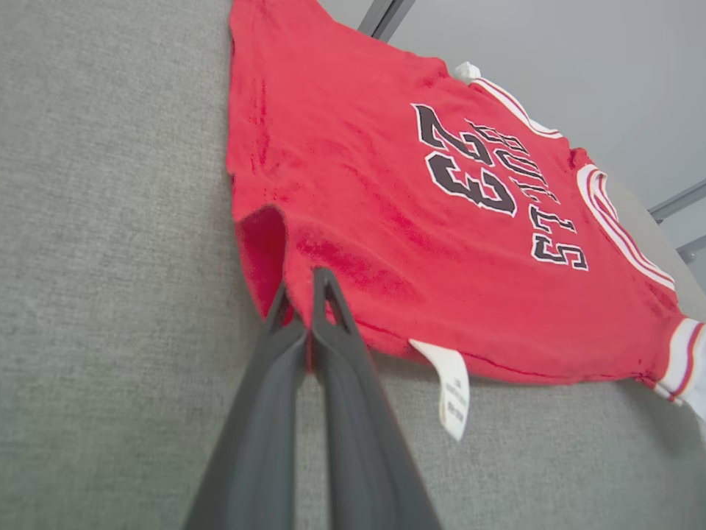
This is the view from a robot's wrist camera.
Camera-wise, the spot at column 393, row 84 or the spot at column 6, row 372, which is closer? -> spot at column 6, row 372
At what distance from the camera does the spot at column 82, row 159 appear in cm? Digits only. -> 13.3
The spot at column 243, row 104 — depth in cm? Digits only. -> 18.5
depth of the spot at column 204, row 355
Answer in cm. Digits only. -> 12.8
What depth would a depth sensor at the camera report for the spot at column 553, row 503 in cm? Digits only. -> 18.6
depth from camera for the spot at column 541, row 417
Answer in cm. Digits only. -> 20.3
